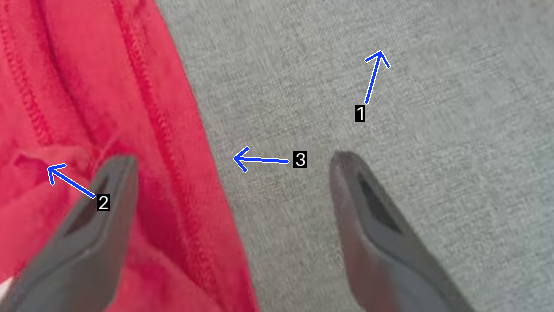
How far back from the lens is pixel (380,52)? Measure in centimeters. Estimated at 16.6 centimeters.
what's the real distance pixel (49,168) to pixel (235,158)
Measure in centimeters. Roughly 6.3 centimeters in a straight line.
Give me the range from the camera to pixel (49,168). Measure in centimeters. About 15.9 centimeters.
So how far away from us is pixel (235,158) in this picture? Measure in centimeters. That's 15.7 centimeters.
